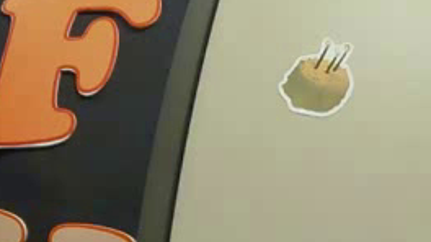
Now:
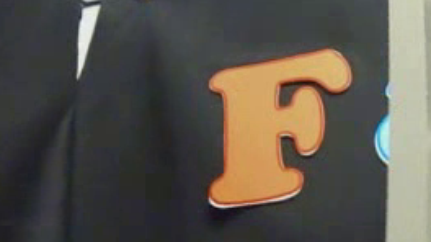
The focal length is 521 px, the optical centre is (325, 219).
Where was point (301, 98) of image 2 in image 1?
[96, 30]
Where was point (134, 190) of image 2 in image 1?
out of view
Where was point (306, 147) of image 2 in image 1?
[87, 87]
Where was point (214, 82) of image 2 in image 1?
[8, 4]
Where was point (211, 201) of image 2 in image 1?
out of view
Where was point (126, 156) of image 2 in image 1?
out of view
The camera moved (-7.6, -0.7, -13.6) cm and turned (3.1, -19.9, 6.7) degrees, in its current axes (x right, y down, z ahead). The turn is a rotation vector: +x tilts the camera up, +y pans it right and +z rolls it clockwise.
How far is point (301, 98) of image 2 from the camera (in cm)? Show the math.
Match in image 1: (96, 30)
Lens distortion: too large to triangulate
Depth ≈ 86.9 cm
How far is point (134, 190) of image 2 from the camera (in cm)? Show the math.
Match in image 1: out of view, so can't triangulate
Depth ≈ 90.5 cm
